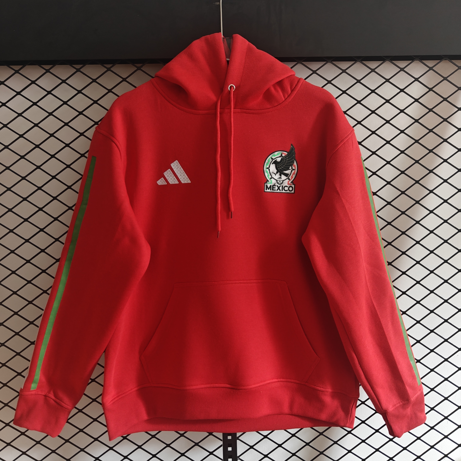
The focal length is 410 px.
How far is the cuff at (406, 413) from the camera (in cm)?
81.5
